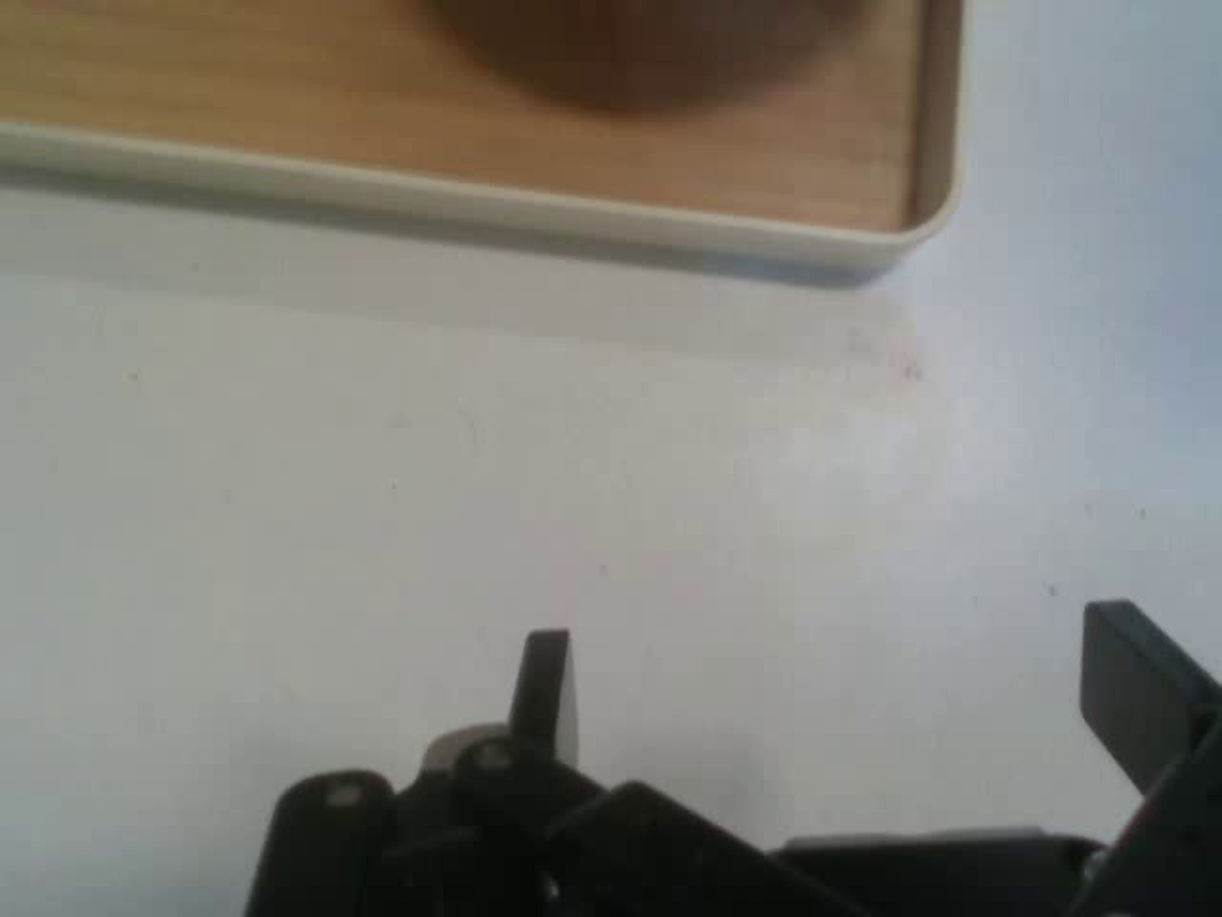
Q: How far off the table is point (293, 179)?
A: 18 millimeters
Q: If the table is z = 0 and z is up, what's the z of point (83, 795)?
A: 0 millimeters
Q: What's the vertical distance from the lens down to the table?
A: 295 millimeters
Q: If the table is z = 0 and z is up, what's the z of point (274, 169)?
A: 24 millimeters
